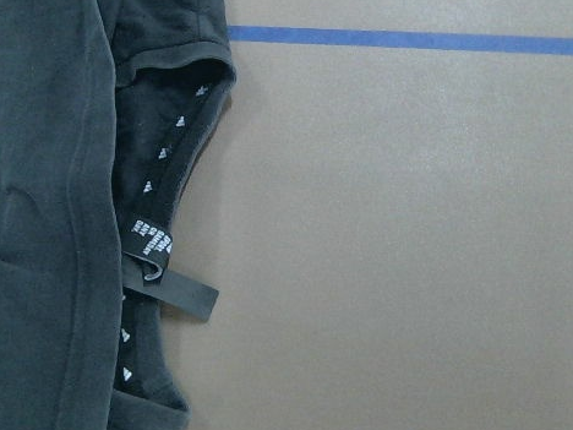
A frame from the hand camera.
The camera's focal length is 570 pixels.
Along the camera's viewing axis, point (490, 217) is 28.6 centimetres out.
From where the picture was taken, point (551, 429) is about 25.3 centimetres away.
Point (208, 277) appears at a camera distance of 28.1 centimetres.
